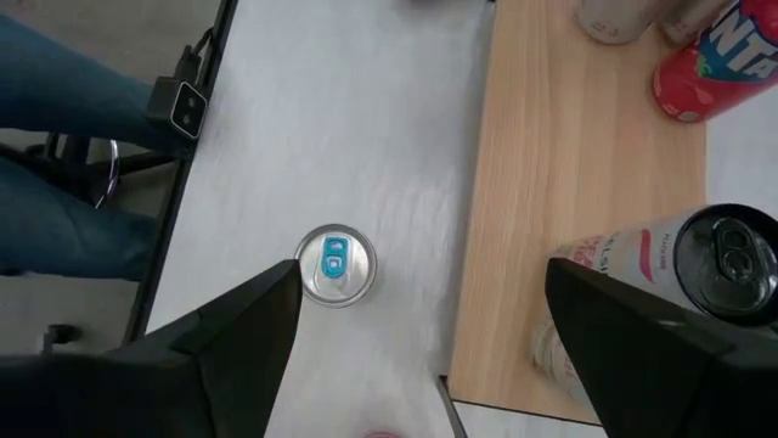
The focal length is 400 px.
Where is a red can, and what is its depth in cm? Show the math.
Pixel: (720, 71)
Edges: (706, 31), (742, 99)
Size in the image = √((742 - 706)² + (99 - 31)²) = 77 px
Actual size ≈ 5.8 cm
Distance = focal length × actual size / size in the image = 400 × 5.8 / 77 = 30.1 cm
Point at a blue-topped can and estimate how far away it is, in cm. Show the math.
Pixel: (336, 253)
Edges: (328, 225), (348, 304)
Size in the image = √((348 - 328)² + (304 - 225)²) = 81 px
Actual size ≈ 5.0 cm
Distance = focal length × actual size / size in the image = 400 × 5.0 / 81 = 24.7 cm
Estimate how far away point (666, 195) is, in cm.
33.5
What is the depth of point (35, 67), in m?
0.59
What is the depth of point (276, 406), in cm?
35.4
